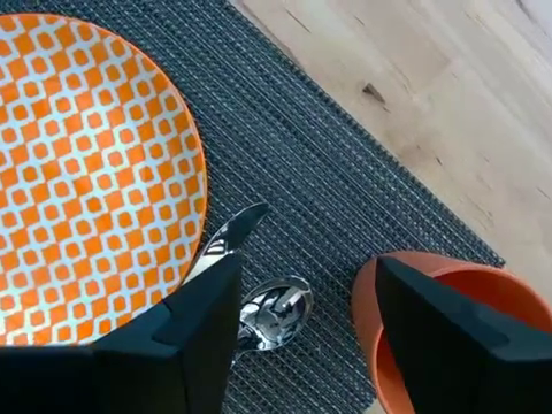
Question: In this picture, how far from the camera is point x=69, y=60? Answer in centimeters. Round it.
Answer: Roughly 24 centimeters from the viewpoint.

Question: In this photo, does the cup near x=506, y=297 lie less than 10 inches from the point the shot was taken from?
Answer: Yes

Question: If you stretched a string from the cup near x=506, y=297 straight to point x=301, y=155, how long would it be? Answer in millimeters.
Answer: The distance is about 144 millimeters.

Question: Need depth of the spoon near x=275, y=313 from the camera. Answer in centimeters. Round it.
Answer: 25 centimeters, roughly.

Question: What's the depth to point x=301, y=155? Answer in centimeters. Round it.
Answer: That's 25 centimeters.

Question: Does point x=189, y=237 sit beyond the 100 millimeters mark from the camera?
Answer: Yes

